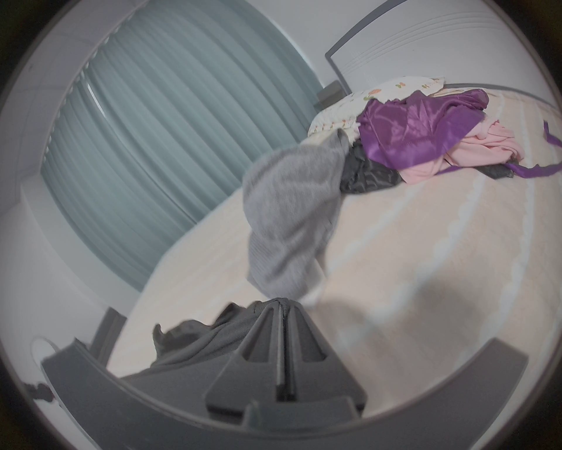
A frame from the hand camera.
**Question:** Which is nearest the camera out of the spot at pixel x=394, y=120 and the spot at pixel x=356, y=158?
**Answer:** The spot at pixel x=394, y=120

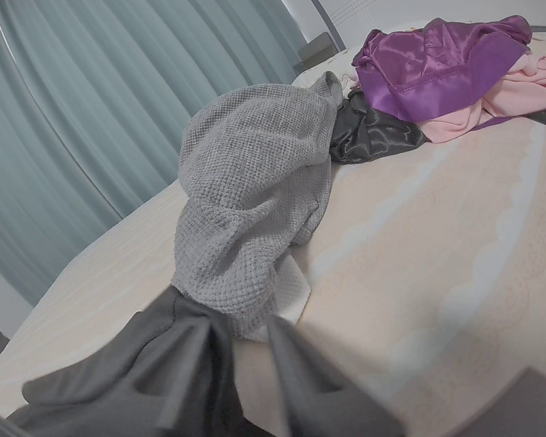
**Question:** Which is nearest the camera out of the spot at pixel x=184, y=303 and the spot at pixel x=114, y=161?
**Answer:** The spot at pixel x=184, y=303

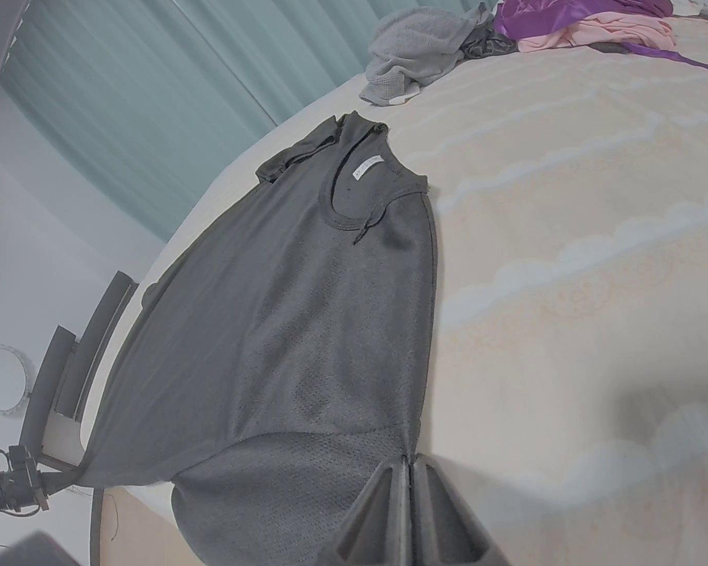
**Question:** Which is nearest the camera out of the spot at pixel x=178, y=386 and the spot at pixel x=614, y=423?
**Answer:** The spot at pixel x=614, y=423

